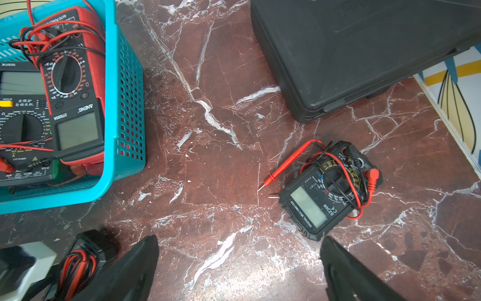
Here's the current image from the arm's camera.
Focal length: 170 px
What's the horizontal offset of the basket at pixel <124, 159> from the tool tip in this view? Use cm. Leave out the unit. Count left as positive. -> +15.1
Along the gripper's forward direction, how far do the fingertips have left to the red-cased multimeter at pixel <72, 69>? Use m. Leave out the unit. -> 0.175
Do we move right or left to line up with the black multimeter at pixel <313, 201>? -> right
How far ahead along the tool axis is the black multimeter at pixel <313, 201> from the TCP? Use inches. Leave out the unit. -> 3.8
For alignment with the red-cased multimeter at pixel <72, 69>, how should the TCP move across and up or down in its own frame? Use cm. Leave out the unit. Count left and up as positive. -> [+21.6, +7.5]
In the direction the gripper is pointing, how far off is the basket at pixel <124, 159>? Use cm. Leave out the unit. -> 13.1
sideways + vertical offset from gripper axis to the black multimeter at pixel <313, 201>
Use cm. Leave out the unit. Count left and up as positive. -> [-9.3, -5.8]
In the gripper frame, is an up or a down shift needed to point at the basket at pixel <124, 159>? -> down
